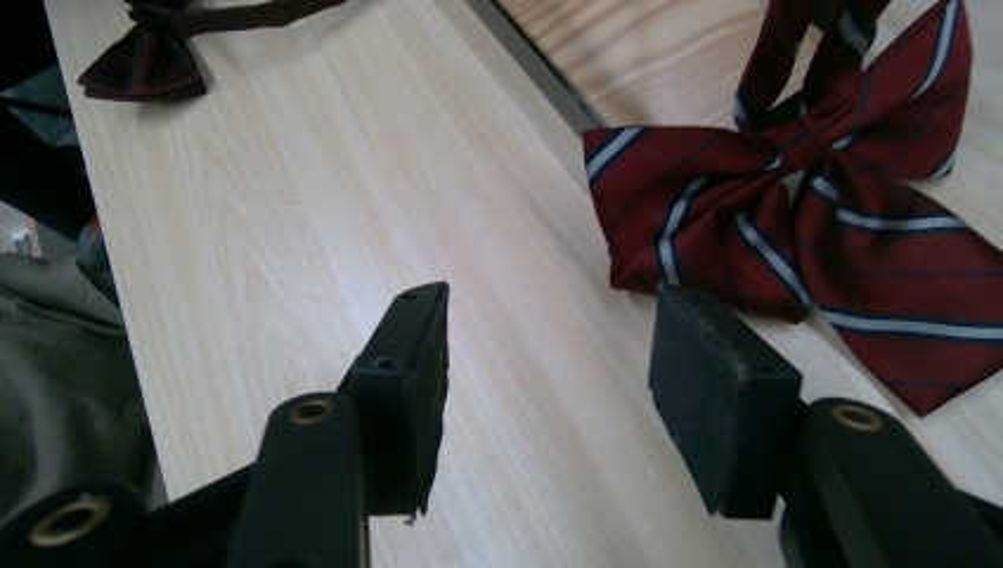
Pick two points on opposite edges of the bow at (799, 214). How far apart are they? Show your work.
Physical size ≈ 11.1 cm
Endpoints: (609, 242), (923, 196)
Size in pixels = √((923 - 609)² + (242 - 196)²) = 317 px
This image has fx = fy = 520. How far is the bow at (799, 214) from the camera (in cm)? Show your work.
Depth = focal length × physical size / size in pixels = 520 × 11.1 / 317 = 18.2 cm
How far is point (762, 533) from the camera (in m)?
0.165
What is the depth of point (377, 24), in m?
0.268
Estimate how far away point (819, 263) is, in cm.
17.4
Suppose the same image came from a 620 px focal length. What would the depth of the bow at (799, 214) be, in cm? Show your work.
Depth = focal length × physical size / size in pixels = 620 × 11.1 / 317 = 21.7 cm
